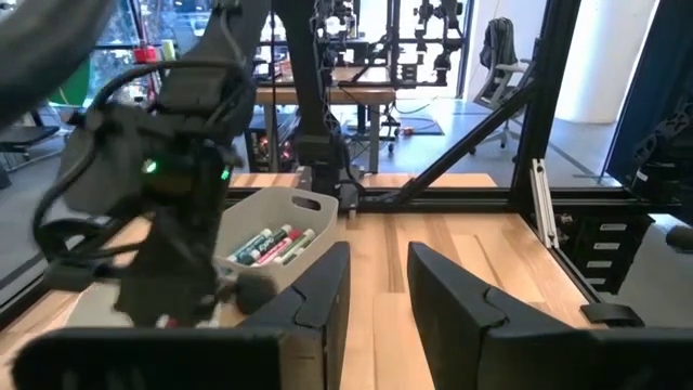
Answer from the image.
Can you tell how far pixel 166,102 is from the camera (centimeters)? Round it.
29
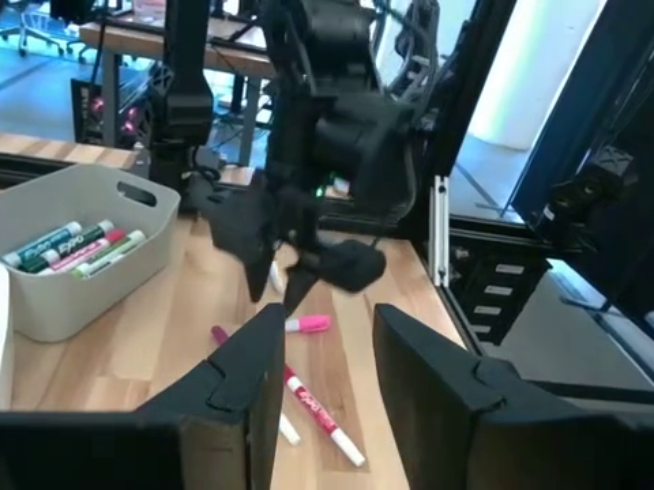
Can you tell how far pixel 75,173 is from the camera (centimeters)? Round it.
49
